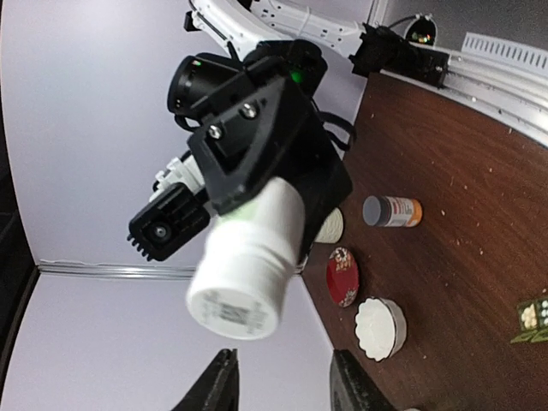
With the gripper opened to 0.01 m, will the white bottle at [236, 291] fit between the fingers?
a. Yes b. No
b.
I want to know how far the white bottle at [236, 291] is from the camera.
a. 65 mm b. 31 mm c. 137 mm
a.
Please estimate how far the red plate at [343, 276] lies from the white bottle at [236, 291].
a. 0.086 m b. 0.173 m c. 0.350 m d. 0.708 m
d.
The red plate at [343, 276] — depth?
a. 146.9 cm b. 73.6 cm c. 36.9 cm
b.
